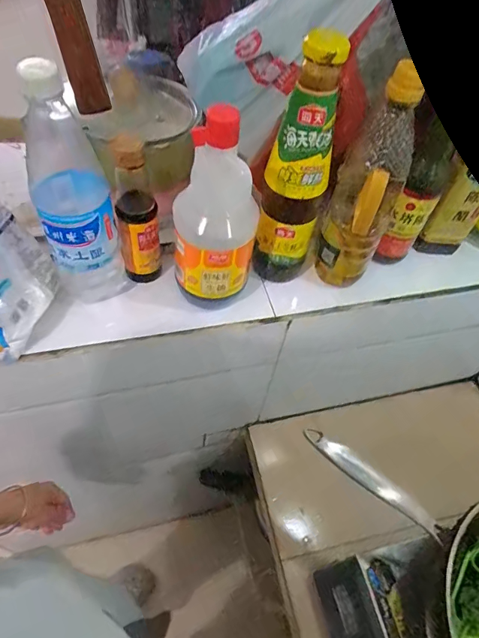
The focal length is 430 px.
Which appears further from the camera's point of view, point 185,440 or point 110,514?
point 110,514

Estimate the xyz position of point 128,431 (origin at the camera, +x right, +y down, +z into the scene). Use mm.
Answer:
(-178, 179, 684)

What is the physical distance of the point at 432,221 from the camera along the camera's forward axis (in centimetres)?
55.6

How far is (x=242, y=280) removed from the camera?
1.580 feet

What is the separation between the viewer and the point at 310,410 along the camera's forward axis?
2.649ft

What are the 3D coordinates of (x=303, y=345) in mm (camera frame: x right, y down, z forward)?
(89, 37, 590)

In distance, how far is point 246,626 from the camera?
111.7cm

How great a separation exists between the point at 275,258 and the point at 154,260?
144 millimetres

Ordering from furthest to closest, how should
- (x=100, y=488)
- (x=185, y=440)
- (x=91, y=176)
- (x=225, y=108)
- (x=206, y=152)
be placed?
(x=100, y=488) > (x=185, y=440) > (x=91, y=176) > (x=206, y=152) > (x=225, y=108)

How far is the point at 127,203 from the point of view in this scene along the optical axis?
460 millimetres

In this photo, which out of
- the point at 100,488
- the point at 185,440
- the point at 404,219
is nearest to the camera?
the point at 404,219

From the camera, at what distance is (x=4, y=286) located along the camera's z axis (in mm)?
431

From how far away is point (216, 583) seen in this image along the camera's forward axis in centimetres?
120.4

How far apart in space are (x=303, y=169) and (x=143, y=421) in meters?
0.447

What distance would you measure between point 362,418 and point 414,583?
31.8 centimetres

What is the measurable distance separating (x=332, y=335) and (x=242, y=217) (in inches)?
9.83

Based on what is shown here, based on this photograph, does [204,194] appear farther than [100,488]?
No

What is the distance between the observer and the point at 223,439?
809 millimetres

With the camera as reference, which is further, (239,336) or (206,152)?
(239,336)

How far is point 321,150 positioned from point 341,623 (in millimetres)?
598

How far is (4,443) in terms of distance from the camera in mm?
609

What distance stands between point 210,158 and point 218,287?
0.139 meters

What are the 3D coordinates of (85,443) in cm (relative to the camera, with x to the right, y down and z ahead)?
(-24.5, 20.0, 68.3)
